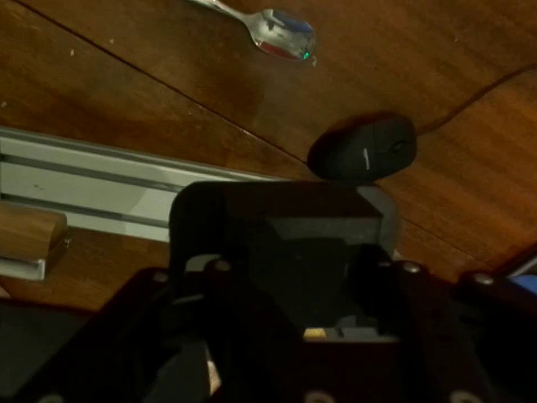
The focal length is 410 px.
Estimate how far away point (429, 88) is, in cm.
41.4
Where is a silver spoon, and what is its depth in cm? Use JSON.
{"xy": [282, 34], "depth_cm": 37.6}
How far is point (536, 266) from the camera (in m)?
0.474
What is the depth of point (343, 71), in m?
0.406
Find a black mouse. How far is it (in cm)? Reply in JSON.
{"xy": [359, 153], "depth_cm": 40.6}
